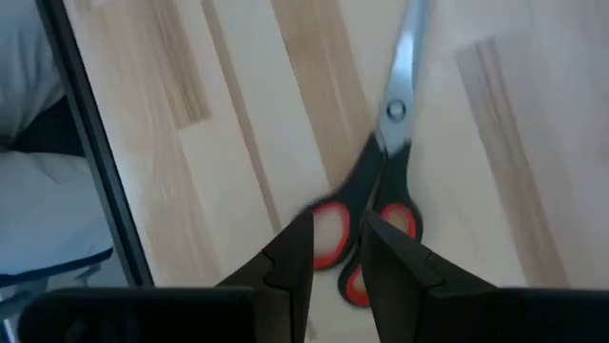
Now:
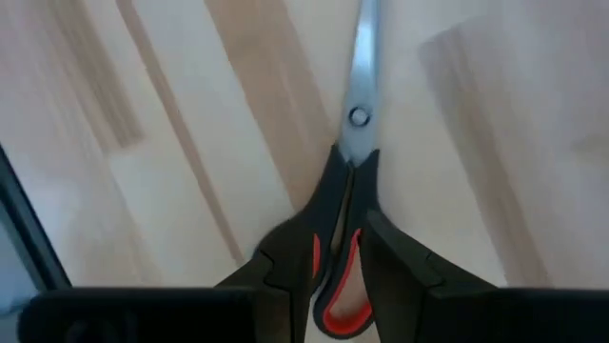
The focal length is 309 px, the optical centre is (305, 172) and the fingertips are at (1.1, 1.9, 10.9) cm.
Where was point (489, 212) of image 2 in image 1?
[510, 208]
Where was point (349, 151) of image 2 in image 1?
[384, 141]
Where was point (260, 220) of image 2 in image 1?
[300, 195]
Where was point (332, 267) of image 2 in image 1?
[358, 244]
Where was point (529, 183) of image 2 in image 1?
[551, 184]
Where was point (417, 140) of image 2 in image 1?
[447, 138]
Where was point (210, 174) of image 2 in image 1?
[262, 152]
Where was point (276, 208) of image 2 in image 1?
[315, 185]
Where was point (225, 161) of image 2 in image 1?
[275, 141]
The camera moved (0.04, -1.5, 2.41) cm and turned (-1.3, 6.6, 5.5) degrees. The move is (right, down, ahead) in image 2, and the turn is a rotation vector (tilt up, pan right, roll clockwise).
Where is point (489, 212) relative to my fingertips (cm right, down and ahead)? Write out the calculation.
Same point in image 1: (510, 208)
Lens distortion: small
Without the rotation = (510, 208) rotated by (1.3, -6.6, -5.5) degrees = (464, 182)
Disparity in y = 182 - 212 = -30 px
Pixels from centre = 182 - 172 = 10 px
Depth = (focal length × move down - pixels from centre × move ahead) / disparity = (309 × (-1.5) - 10 × 2.41) / (-30) = (-463.5 - 24.1) / (-30) = -487.6 / (-30) = 16.3 cm
Right of the camera = (x - centre x) × depth / focal length = (489 - 305) × 16.3 / 309 = 9.7 cm
Down from the camera = (y - centre y) × depth / focal length = (212 - 172) × 16.3 / 309 = 2.1 cm
Offset = (right, down, depth) - fingertips = (9.7, 2.1, 16.3) - (1.1, 1.9, 10.9) = (8.6, 0.2, 5.4) cm
Would closing now pinch that exact spot? no
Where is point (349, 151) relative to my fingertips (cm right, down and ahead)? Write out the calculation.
Same point in image 1: (384, 141)
Lens distortion: small
Without the rotation = (384, 141) rotated by (1.3, -6.6, -5.5) degrees = (344, 129)
Disparity in y = 129 - 151 = -22 px
Pixels from centre = 129 - 172 = -43 px
Depth = (focal length × move down - pixels from centre × move ahead) / disparity = (309 × (-1.5) - (-43) × 2.41) / (-22) = (-463.5 - (-103.63)) / (-22) = -359.87 / (-22) = 16.4 cm
Right of the camera = (x - centre x) × depth / focal length = (349 - 305) × 16.4 / 309 = 2.3 cm
Down from the camera = (y - centre y) × depth / focal length = (151 - 172) × 16.4 / 309 = -1.1 cm
Offset = (right, down, depth) - fingertips = (2.3, -1.1, 16.4) - (1.1, 1.9, 10.9) = (1.2, -3.0, 5.5) cm
Would closing now pinch that exact spot? no
